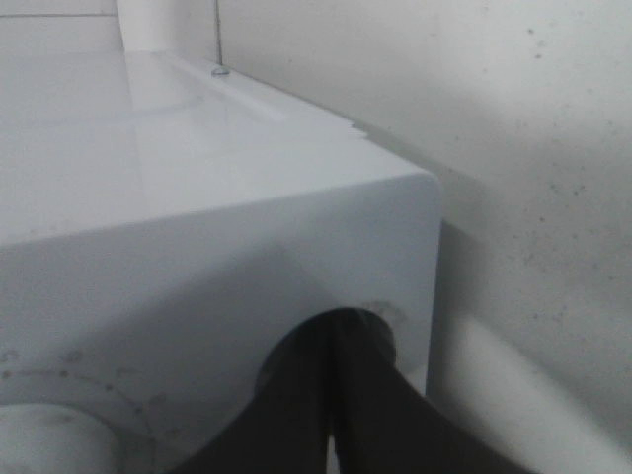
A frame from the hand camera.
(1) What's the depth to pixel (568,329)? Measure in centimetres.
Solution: About 10.7 cm
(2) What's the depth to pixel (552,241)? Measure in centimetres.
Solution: About 10.6 cm
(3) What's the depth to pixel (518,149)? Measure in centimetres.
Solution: About 11.2 cm
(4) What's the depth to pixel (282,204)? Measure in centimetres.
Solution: About 9.4 cm
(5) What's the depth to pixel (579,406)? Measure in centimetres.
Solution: About 10.7 cm
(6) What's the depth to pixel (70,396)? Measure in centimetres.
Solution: About 8.3 cm
